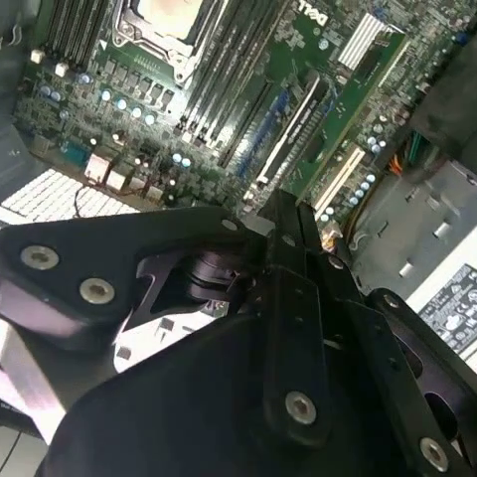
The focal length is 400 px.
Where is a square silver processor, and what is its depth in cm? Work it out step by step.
Position in the image: (174, 30)
Endpoints: (113, 42), (210, 42)
Span in pixels = 210 - 113 = 97 px
True span ≈ 8.1 cm
Distance from the camera = focal length * true span / span in pixels = 400 * 8.1 / 97 = 33.4 cm
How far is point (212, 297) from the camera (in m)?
0.111
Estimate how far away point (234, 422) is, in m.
0.064
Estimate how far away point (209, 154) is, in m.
0.371
